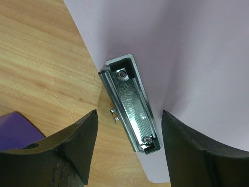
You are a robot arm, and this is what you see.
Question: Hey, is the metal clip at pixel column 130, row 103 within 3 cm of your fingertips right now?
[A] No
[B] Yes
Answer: [B] Yes

